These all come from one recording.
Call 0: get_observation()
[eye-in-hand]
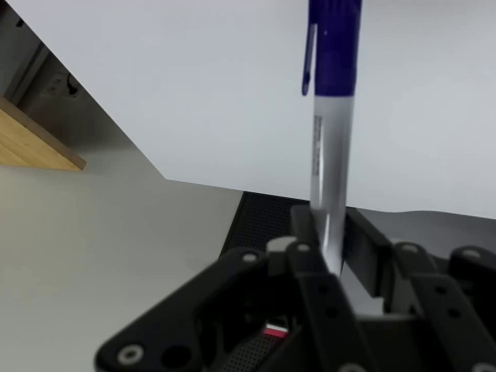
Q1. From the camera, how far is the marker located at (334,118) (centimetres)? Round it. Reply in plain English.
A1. The camera is separated from the marker located at (334,118) by 14 centimeters.

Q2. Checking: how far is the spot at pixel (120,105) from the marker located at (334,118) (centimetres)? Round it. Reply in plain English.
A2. The direct distance between the spot at pixel (120,105) and the marker located at (334,118) works out to 56 centimeters.

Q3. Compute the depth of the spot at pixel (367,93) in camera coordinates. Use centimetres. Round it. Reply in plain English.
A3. The picture puts the spot at pixel (367,93) at a depth of 43 centimeters.

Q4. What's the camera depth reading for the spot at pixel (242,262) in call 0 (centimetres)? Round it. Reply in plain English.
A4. The camera's distance to the spot at pixel (242,262) in call 0 comes out to 12 centimeters.

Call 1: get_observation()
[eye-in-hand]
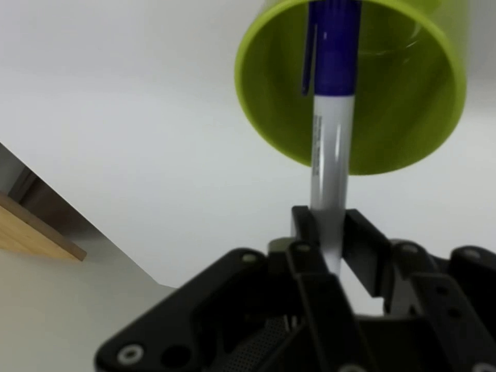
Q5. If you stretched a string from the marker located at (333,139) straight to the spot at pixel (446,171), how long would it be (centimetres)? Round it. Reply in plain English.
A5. The marker located at (333,139) and the spot at pixel (446,171) sit about 18 centimeters from each other.

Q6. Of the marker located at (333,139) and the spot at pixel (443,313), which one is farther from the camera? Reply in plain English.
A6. Of the spot at pixel (443,313) and the marker located at (333,139), the more remote from the camera is the marker located at (333,139).

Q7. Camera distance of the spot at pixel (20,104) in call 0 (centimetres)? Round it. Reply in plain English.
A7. Judging by eye, the spot at pixel (20,104) in call 0 is 149 centimeters from the camera.

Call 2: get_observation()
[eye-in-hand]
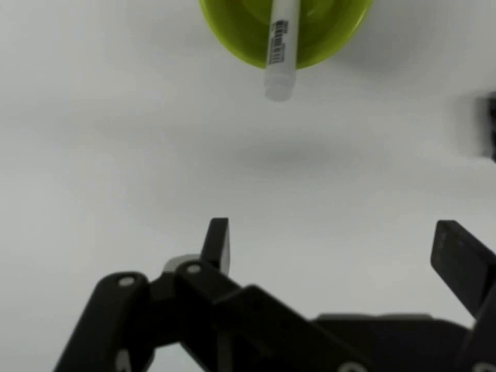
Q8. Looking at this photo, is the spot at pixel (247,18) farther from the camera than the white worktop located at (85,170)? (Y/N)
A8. N.

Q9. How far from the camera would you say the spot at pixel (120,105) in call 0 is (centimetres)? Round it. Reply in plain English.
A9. The estimated depth of the spot at pixel (120,105) in call 0 from the camera is 63 centimeters.

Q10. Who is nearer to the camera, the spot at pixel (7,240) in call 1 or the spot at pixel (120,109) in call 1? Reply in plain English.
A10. Of the spot at pixel (7,240) in call 1 and the spot at pixel (120,109) in call 1, the one in front from the camera's view is the spot at pixel (120,109) in call 1.

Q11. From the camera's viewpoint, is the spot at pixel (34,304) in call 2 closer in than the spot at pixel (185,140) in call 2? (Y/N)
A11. N.

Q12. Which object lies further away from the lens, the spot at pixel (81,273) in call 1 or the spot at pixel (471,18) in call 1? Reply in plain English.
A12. Of the spot at pixel (81,273) in call 1 and the spot at pixel (471,18) in call 1, the one farther from the camera is the spot at pixel (81,273) in call 1.

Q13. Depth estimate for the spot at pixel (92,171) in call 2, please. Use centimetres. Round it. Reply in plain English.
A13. Judging by eye, the spot at pixel (92,171) in call 2 is 37 centimeters from the camera.

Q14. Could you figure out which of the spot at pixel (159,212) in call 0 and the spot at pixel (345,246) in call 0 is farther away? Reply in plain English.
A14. Of the spot at pixel (159,212) in call 0 and the spot at pixel (345,246) in call 0, the one sitting further away is the spot at pixel (159,212) in call 0.

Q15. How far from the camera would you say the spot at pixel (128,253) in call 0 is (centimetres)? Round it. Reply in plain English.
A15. The depth of the spot at pixel (128,253) in call 0 is 107 centimeters.

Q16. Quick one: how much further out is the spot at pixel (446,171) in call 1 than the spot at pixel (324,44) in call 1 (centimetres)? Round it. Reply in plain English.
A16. The offset in depth of the spot at pixel (446,171) in call 1 relative to the spot at pixel (324,44) in call 1 is 15 centimeters.

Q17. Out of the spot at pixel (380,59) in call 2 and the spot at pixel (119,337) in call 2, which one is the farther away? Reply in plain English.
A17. Between the spot at pixel (380,59) in call 2 and the spot at pixel (119,337) in call 2, the object deeper in the scene is the spot at pixel (380,59) in call 2.

